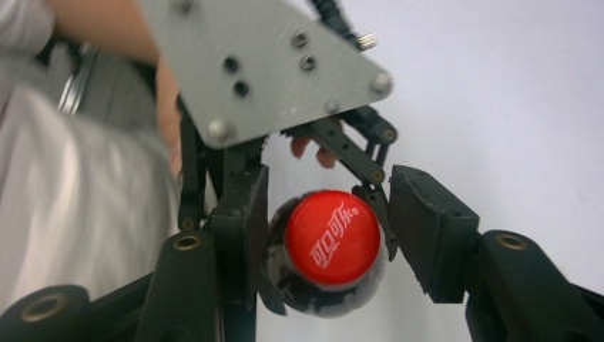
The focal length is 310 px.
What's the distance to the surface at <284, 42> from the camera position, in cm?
11.6cm
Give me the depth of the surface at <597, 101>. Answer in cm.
32.7cm
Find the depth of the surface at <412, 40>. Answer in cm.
37.5cm
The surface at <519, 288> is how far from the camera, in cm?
5.4cm
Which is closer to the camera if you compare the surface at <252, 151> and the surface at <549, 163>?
The surface at <252, 151>
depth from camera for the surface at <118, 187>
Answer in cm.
29.8cm
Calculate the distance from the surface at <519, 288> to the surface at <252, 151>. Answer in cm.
11.4cm
